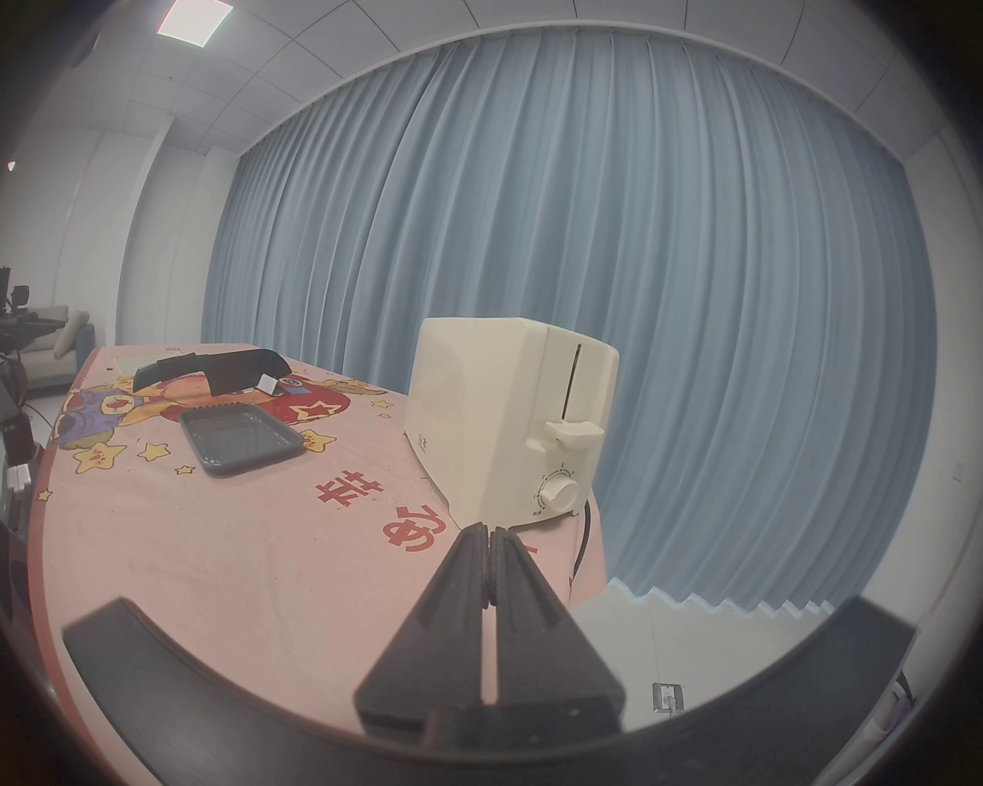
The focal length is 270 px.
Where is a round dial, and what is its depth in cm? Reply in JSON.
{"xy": [558, 495], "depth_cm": 18.3}
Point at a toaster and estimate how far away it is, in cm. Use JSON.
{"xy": [510, 399], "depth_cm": 16.3}
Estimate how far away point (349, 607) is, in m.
0.099
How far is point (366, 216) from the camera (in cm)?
109.6
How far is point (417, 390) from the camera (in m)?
0.298
